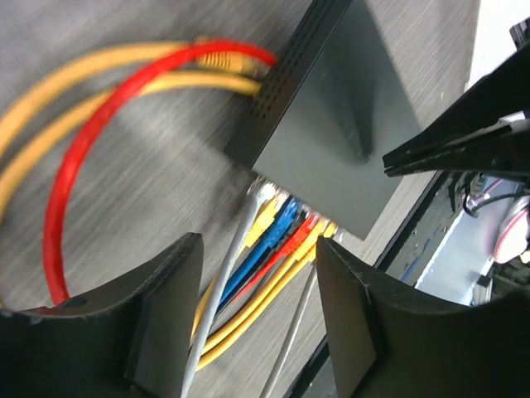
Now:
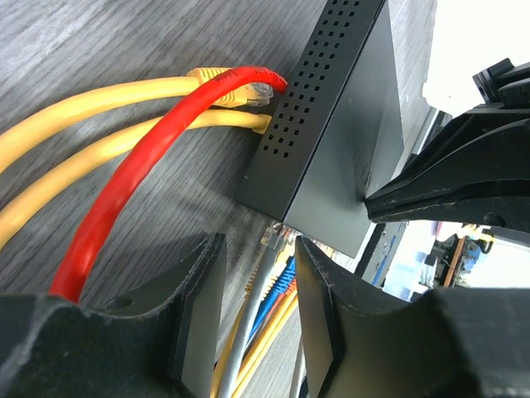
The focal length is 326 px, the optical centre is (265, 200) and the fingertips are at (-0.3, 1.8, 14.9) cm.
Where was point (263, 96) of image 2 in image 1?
[258, 67]
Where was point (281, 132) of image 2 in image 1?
[264, 99]
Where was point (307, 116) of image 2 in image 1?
[284, 86]
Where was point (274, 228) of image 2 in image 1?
[259, 182]
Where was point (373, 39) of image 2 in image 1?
[347, 22]
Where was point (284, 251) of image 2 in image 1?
[270, 205]
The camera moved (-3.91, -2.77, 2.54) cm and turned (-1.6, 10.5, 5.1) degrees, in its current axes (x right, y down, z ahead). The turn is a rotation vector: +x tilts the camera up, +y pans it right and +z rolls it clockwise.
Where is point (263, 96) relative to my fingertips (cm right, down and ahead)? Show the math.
In image 1: (258, 67)
Lens distortion: small
Without the rotation = (258, 67) rotated by (1.6, -10.5, -5.1) degrees = (184, 57)
Shift in x = 184 - 263 = -79 px
Pixels from centre = 184 - 265 = -81 px
Depth = (focal length * move right - pixels from centre * move ahead) / shift = (326 * (-3.91) - (-81) * 2.54) / (-79) = (-1274.66 - (-205.74)) / (-79) = -1068.92 / (-79) = 13.5 cm
Right of the camera = (x - centre x) * depth / focal length = (263 - 265) * 13.5 / 326 = -0.1 cm
Down from the camera = (y - centre y) * depth / focal length = (96 - 200) * 13.5 / 326 = -4.3 cm
Offset = (right, down, depth) - fingertips = (-0.1, -4.3, 13.5) - (-0.3, 1.8, 14.9) = (0.2, -6.1, -1.4) cm
Would the fingertips close on that exact spot? no
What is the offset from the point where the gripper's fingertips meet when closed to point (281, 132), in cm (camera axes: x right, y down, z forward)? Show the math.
In image 1: (264, 99)
Lens distortion: small
Without the rotation = (264, 99) rotated by (1.6, -10.5, -5.1) degrees = (194, 90)
Shift in x = 194 - 281 = -87 px
Pixels from centre = 194 - 265 = -71 px
Depth = (focal length * move right - pixels from centre * move ahead) / shift = (326 * (-3.91) - (-71) * 2.54) / (-87) = (-1274.66 - (-180.34)) / (-87) = -1094.32 / (-87) = 12.6 cm
Right of the camera = (x - centre x) * depth / focal length = (281 - 265) * 12.6 / 326 = 0.6 cm
Down from the camera = (y - centre y) * depth / focal length = (132 - 200) * 12.6 / 326 = -2.6 cm
Offset = (right, down, depth) - fingertips = (0.6, -2.6, 12.6) - (-0.3, 1.8, 14.9) = (0.9, -4.4, -2.3) cm
Would the fingertips close on that exact spot? no
